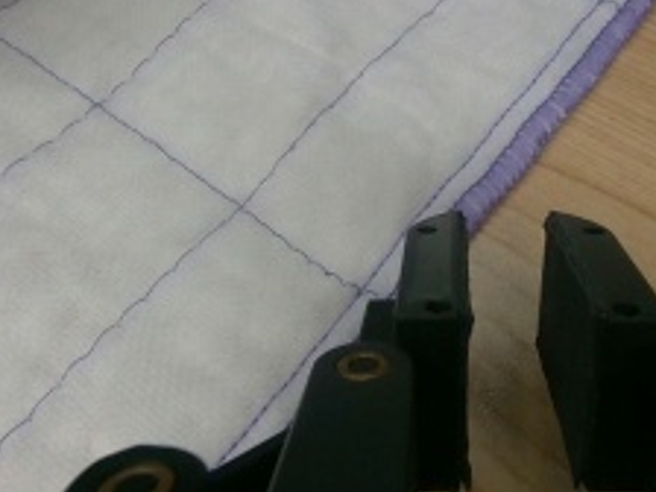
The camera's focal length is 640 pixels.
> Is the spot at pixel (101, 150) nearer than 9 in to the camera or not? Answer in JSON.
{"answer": true}
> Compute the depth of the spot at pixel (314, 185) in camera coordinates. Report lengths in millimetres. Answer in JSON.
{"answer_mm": 140}
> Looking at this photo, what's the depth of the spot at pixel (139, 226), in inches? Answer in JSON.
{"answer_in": 5.6}
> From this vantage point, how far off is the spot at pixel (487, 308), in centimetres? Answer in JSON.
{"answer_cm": 12.1}
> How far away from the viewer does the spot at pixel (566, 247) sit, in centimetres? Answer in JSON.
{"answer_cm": 8.1}
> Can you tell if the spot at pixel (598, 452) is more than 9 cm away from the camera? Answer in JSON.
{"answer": false}
